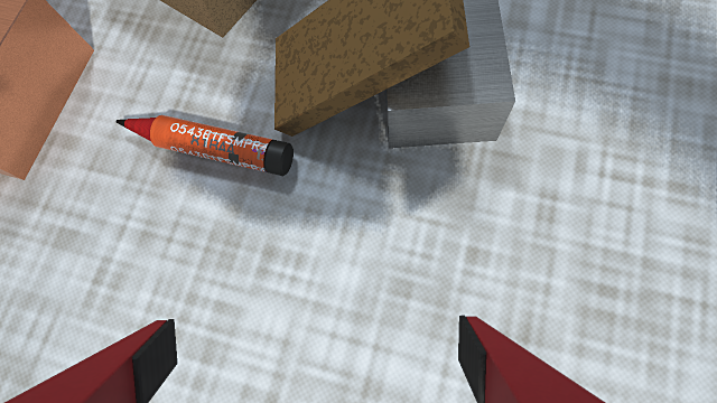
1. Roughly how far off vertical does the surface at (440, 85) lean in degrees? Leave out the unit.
90
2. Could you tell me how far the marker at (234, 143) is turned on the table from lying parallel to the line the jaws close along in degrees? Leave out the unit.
16
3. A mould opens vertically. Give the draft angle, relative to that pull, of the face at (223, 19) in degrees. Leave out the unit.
0
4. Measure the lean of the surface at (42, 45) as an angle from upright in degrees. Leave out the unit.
0
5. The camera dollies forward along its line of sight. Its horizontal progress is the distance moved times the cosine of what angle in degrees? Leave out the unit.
71
